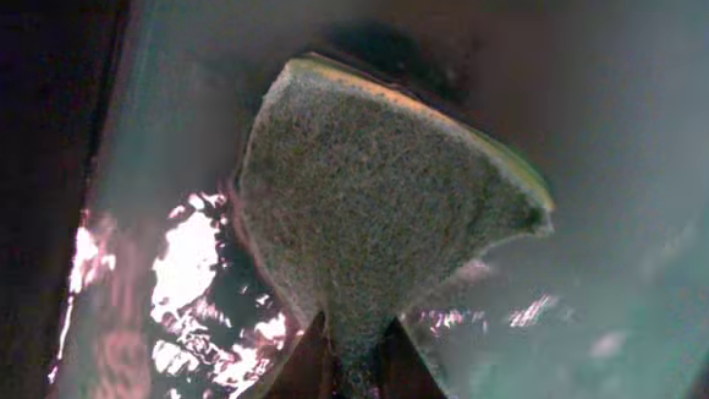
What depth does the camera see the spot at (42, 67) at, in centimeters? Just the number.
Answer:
7.2
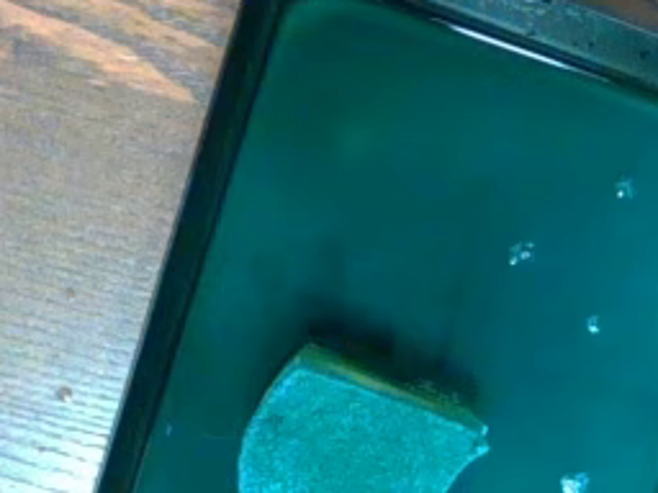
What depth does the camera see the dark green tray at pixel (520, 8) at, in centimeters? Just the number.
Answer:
26.4
